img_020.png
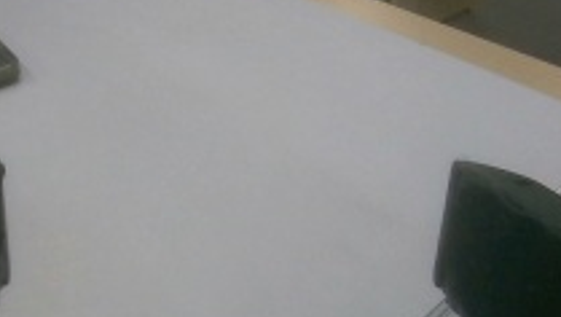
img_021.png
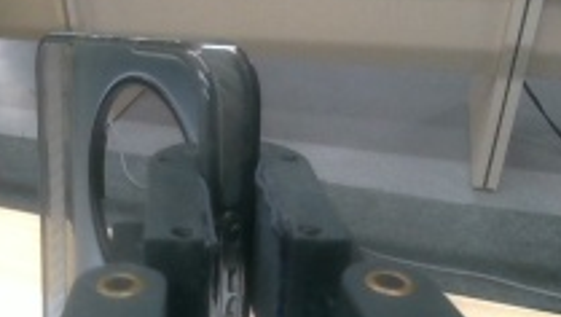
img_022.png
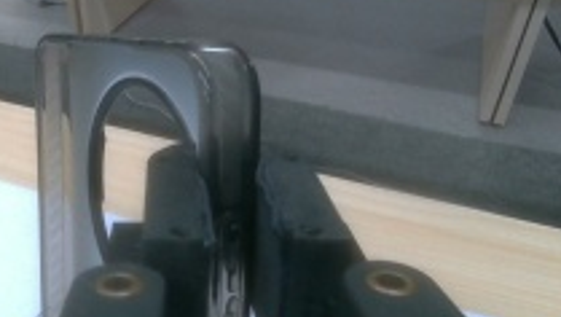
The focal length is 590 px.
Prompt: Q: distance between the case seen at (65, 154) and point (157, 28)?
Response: Roughly 1895 millimeters.

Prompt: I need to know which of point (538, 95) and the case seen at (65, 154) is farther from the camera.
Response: Probably point (538, 95).

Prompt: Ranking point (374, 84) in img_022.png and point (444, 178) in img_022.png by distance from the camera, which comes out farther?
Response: Probably point (374, 84) in img_022.png.

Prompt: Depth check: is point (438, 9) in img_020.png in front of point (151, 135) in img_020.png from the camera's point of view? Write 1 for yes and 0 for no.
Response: 0

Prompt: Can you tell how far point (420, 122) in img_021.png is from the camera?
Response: Point (420, 122) in img_021.png sits about 2061 millimeters away.

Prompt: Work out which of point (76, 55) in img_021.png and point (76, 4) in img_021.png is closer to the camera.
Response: Point (76, 55) in img_021.png is closest.

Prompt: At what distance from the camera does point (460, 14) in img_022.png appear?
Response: 2202 millimeters from the camera.

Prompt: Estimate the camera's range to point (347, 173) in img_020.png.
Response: Approximately 339 millimeters.

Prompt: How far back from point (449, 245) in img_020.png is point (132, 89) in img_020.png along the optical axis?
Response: 275 millimeters.

